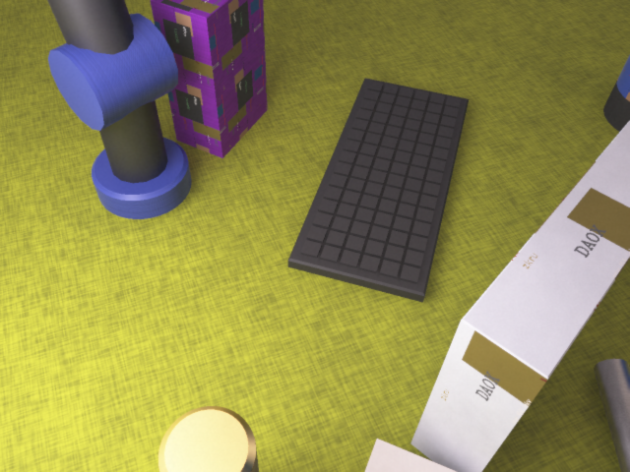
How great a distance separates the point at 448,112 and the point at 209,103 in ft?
0.914

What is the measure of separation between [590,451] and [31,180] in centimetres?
58.6

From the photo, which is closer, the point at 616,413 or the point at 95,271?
the point at 616,413

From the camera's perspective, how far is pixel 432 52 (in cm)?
81.2

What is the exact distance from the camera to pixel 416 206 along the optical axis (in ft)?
2.001

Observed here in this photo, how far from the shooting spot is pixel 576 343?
0.530 meters

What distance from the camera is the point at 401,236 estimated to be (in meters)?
0.580

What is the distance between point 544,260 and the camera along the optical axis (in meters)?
0.357

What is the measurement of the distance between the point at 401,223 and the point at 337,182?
3.25 inches

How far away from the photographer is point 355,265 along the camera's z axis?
55.6 cm

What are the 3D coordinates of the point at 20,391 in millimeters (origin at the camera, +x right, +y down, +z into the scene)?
(-238, 126, 486)

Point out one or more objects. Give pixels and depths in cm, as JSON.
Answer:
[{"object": "keyboard", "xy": [384, 191], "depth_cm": 61.9}]

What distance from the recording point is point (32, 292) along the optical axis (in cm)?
54.7

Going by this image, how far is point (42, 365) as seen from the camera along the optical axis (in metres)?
0.501

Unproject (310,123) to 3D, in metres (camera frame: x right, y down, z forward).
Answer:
(-0.005, -0.133, 0.710)

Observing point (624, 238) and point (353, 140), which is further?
point (353, 140)

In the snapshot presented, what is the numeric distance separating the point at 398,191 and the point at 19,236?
378 millimetres

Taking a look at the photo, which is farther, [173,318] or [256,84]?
[256,84]
